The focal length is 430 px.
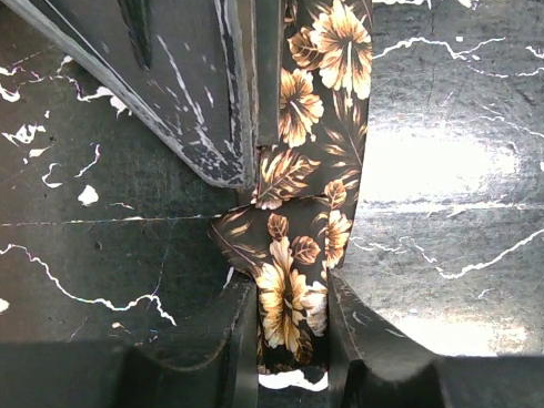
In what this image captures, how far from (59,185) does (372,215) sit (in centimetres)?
11.0

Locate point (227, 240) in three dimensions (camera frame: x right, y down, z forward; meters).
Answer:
(-0.013, 0.011, 0.132)

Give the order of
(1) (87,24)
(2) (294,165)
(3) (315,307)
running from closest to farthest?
1. (1) (87,24)
2. (3) (315,307)
3. (2) (294,165)

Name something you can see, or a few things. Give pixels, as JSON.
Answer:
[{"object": "tie", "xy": [318, 52]}]

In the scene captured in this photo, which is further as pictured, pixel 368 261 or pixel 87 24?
pixel 368 261

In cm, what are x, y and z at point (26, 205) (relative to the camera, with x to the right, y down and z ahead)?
(-8.5, 0.1, 15.6)

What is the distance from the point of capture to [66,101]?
0.156 metres

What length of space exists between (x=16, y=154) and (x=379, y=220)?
0.129 metres

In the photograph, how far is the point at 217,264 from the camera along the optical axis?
0.154 meters

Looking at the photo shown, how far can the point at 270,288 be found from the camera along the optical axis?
0.402 feet

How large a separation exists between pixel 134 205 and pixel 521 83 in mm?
145

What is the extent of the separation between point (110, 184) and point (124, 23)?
0.073 m

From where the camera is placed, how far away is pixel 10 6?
0.303 ft

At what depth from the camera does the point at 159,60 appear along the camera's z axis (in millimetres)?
97

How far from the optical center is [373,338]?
0.085 meters

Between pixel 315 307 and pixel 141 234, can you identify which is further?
pixel 141 234

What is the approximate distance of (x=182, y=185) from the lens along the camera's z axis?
0.507 feet

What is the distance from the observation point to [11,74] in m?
0.156
